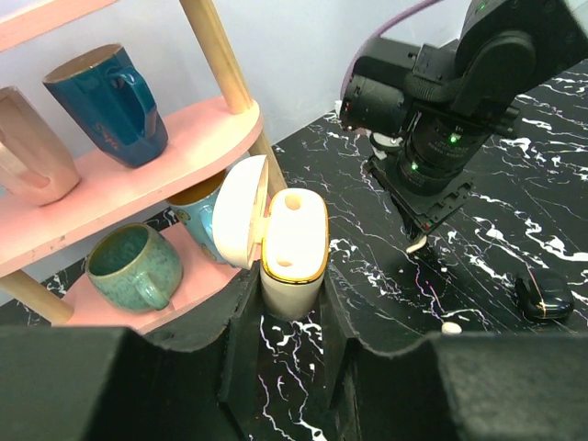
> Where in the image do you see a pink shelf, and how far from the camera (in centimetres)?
138,184, 37.8 cm
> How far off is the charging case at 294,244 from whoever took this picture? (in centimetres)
12.4 cm from the camera.
